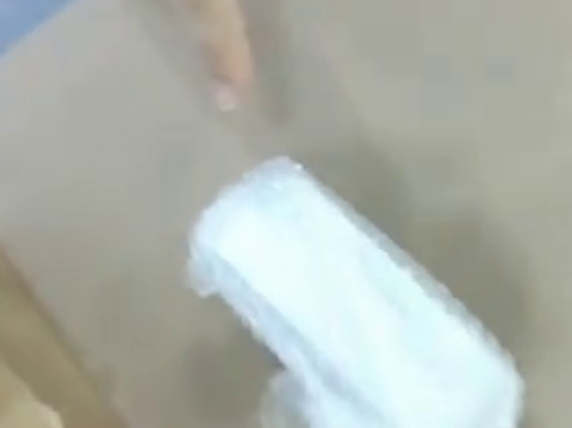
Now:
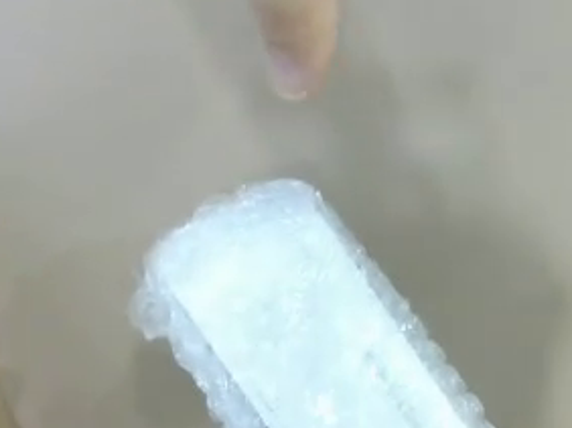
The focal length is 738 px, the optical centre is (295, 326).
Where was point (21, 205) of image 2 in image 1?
[87, 239]
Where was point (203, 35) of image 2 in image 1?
[200, 86]
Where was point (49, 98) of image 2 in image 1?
[94, 155]
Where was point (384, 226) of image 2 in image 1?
[361, 194]
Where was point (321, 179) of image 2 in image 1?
[307, 171]
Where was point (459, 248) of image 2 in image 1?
[420, 198]
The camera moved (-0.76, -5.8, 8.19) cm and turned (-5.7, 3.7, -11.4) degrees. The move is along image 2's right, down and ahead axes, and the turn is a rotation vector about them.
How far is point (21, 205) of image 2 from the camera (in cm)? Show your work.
Match in image 1: (87, 239)
Lens distortion: too large to triangulate
Estimated depth ≈ 28.8 cm
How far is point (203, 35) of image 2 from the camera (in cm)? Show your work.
Match in image 1: (200, 86)
Lens distortion: too large to triangulate
Estimated depth ≈ 27.1 cm
